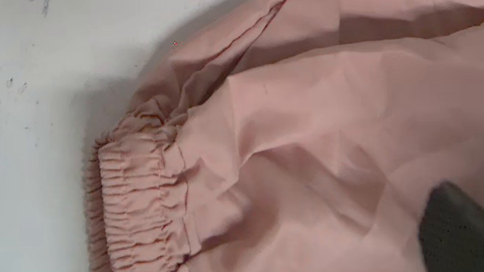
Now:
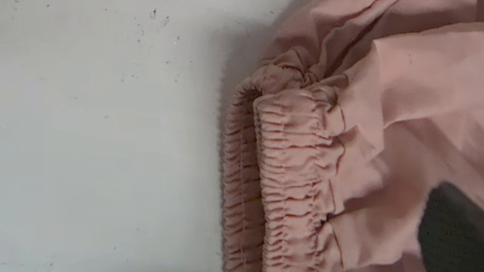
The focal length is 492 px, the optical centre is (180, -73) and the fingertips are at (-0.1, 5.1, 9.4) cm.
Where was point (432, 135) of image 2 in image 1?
[301, 161]
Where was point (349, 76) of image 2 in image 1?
[190, 113]
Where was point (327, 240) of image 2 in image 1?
out of view
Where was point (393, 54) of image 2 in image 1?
[247, 87]
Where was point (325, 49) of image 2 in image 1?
[185, 93]
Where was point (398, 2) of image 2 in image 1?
[258, 39]
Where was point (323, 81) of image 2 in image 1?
[168, 122]
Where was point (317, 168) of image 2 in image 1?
[164, 209]
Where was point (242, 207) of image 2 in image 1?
[104, 266]
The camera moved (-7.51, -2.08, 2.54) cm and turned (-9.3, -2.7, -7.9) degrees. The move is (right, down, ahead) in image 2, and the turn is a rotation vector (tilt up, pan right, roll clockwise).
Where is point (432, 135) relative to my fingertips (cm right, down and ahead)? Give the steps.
Match in image 1: (301, 161)
Lens distortion: small
With the camera's turn undone = (301, 161) rotated by (9.3, 2.7, 7.9) degrees = (291, 86)
Disparity in x = 291 - 432 = -141 px
Pixels from centre = 291 - 180 = 111 px
Depth = (focal length · move right - pixels from centre · move ahead) / disparity = (492 · (-7.51) - 111 · 2.54) / (-141) = (-3694.92 - 281.94) / (-141) = -3976.86 / (-141) = 28.2 cm
Right of the camera ≈ 14.5 cm
Down from the camera ≈ 11.2 cm
From the fingertips = (right, down, depth) - fingertips = (14.5, 11.2, 28.2) - (-0.1, 5.1, 9.4) = (14.6, 6.1, 18.8) cm
Would the fingertips close on that exact spot? no
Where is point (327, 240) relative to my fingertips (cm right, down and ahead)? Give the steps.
Match in image 1: out of view, so can't triangulate
Depth ≈ 23.5 cm
Right of the camera ≈ 7.1 cm
Down from the camera ≈ 14.0 cm
From the fingertips = (right, down, depth) - fingertips = (7.1, 14.0, 23.5) - (-0.1, 5.1, 9.4) = (7.2, 8.9, 14.1) cm
Would the fingertips close on that exact spot? no
